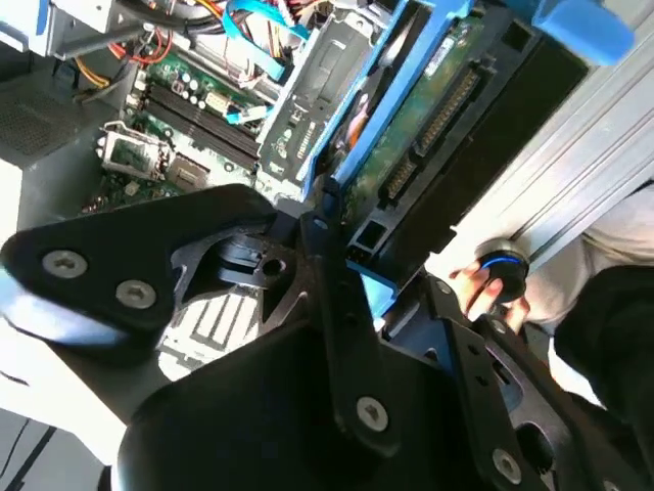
what is distance of the surface at [509, 448] to the camera
No need to be exact.
Around 3 inches.
I want to know how far the surface at [229, 204] is from the camera. No need to be exact.
Around 4 inches.
I need to know: is the surface at [230, 168] over 27 inches from the camera? (yes/no)
No.
Which of the surface at [285, 402] and the surface at [430, 125] is at the greater distance from the camera?
The surface at [430, 125].
How far does the surface at [233, 189] lie from the point of view of this shot? No need to be exact.
Around 4 inches.
What is the distance between the surface at [430, 125] and the surface at [233, 189], measured point to point? No need to be exact.
Around 2 inches.
Would you say the surface at [545, 372] lies more than 9 inches from where the camera is? (yes/no)
No.
